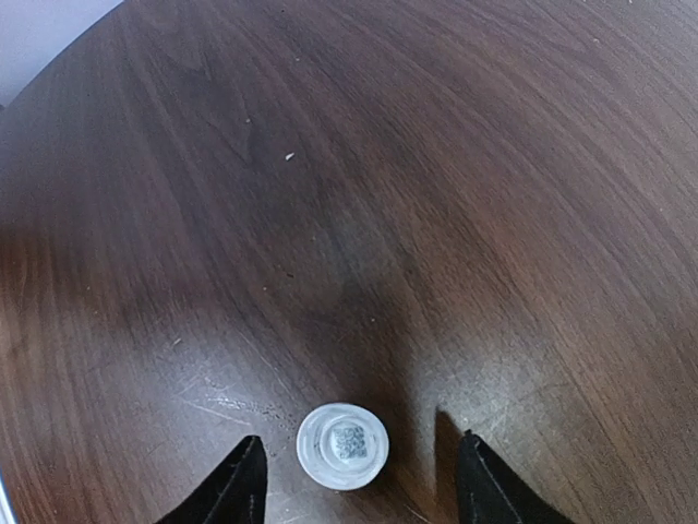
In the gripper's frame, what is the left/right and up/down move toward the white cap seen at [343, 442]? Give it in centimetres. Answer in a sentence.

Move 0.6 cm left and 2.1 cm down.

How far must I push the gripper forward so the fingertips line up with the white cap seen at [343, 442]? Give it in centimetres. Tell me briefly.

Estimated 2.2 cm.

